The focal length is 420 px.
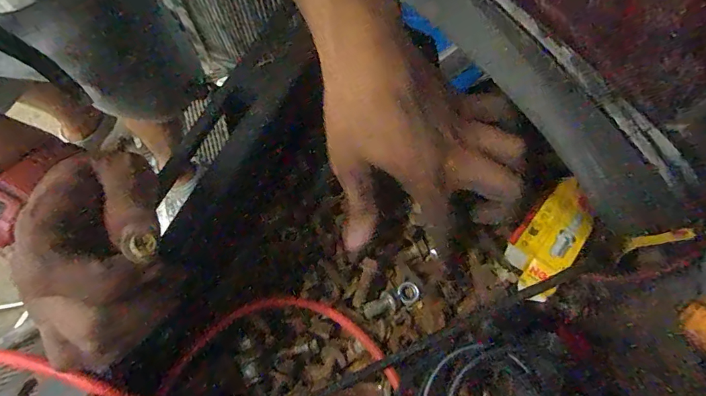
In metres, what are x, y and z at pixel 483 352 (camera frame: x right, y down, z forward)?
(0.100, 0.119, 0.323)

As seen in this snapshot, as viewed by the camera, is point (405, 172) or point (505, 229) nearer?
point (405, 172)

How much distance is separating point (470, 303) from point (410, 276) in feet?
0.17

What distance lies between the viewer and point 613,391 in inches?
11.13

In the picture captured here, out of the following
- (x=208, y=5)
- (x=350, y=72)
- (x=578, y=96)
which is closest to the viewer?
(x=578, y=96)

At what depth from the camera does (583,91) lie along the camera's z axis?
214 millimetres

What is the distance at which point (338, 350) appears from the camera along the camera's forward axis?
0.32 metres

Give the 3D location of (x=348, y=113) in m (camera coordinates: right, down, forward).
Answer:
(-0.003, -0.055, 0.272)

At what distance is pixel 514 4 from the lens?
0.20 meters

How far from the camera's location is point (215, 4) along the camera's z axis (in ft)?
3.48

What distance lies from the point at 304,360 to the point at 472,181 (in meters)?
0.18

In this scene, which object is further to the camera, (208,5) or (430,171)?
(208,5)

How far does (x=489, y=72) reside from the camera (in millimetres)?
232

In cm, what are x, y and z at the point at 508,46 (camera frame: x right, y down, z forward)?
(8.1, -7.9, 21.8)

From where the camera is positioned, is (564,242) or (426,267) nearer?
(564,242)

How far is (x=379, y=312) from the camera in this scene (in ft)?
1.08

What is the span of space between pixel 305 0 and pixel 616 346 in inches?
12.15

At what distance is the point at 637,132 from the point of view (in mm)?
218

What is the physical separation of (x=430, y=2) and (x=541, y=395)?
275 millimetres

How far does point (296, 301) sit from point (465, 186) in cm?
14.9

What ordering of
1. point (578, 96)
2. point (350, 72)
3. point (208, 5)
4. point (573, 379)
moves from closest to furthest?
1. point (578, 96)
2. point (350, 72)
3. point (573, 379)
4. point (208, 5)

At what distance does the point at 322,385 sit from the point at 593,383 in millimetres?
191

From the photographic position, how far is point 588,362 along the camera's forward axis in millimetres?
295
